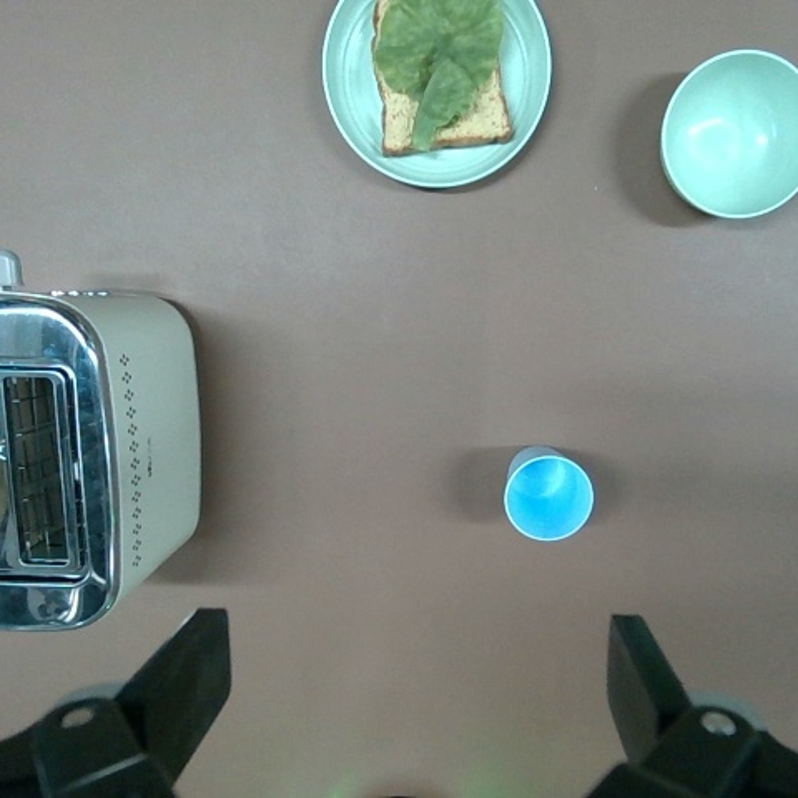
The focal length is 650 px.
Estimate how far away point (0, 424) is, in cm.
45.2
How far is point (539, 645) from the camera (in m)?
0.675
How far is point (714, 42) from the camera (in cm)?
57.6
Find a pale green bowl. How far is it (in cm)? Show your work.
Location: (742, 133)
Endpoints: (742, 50), (742, 218)
Apparent size = 218 − 50 = 168 px
True size ≈ 13.6 cm
Depth = focal length × true size / apparent size = 650 × 13.6 / 168 = 52.6 cm
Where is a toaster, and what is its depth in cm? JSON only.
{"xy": [148, 433], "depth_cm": 50.9}
